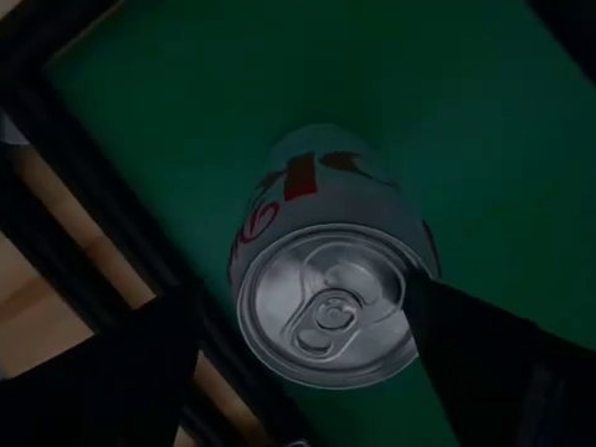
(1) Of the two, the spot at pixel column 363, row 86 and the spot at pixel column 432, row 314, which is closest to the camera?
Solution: the spot at pixel column 432, row 314
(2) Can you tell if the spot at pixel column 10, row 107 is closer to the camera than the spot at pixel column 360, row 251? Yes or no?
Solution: no
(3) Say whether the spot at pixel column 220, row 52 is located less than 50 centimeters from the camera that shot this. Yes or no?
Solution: yes
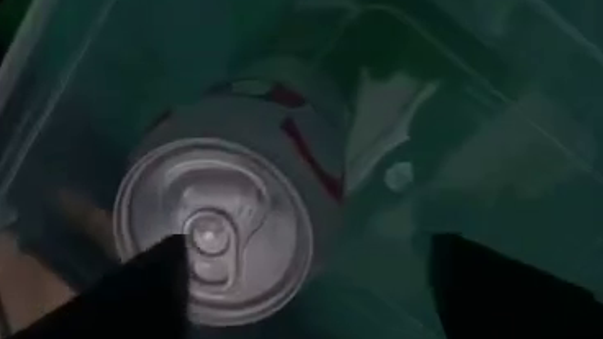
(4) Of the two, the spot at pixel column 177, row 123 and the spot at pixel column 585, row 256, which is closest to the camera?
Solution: the spot at pixel column 177, row 123
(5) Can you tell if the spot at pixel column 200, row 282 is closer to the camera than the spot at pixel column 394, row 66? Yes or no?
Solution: yes
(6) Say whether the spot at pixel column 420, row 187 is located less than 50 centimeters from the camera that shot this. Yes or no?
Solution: yes
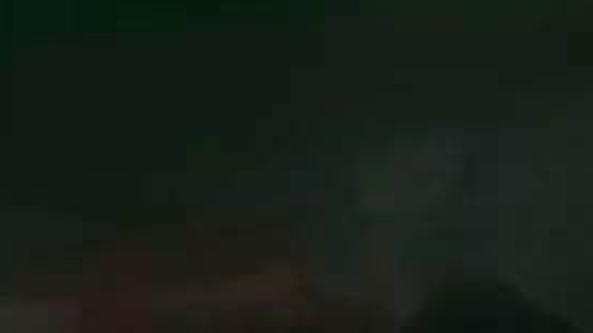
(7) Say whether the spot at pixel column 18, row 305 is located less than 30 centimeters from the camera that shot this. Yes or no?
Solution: yes
